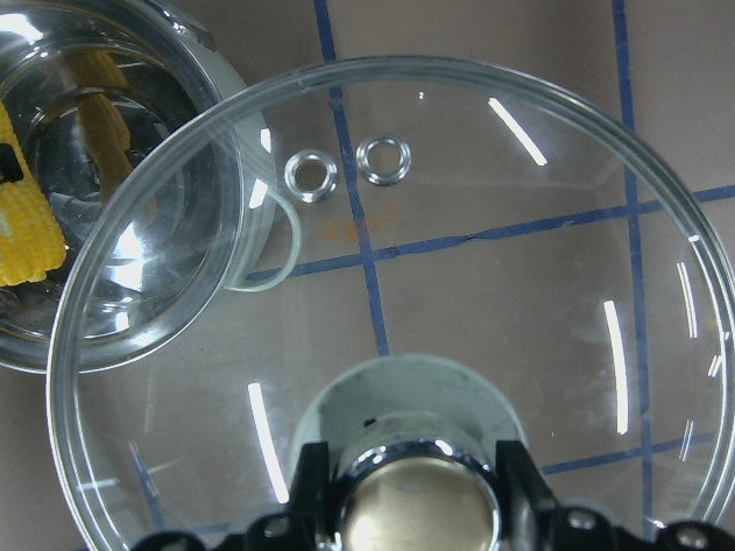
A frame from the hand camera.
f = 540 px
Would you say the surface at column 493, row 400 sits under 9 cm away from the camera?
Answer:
No.
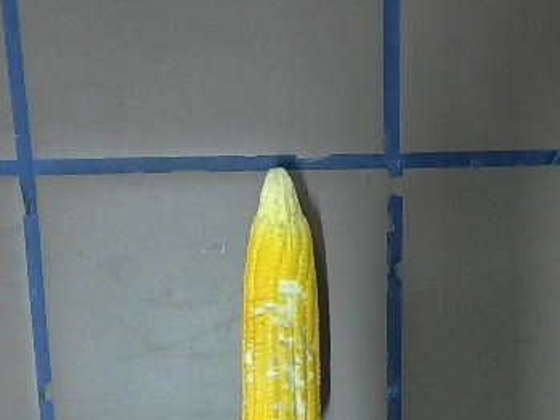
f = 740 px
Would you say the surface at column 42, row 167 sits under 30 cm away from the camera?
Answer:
No.
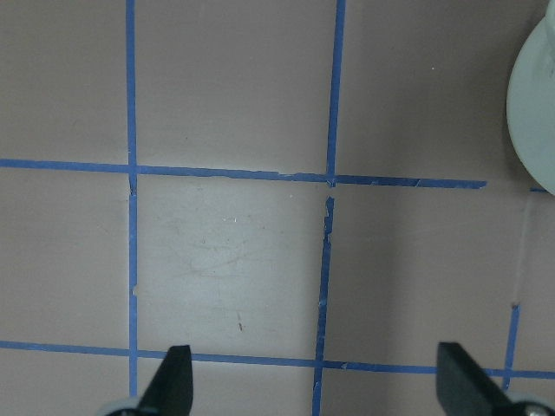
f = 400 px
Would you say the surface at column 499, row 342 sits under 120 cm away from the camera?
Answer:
Yes.
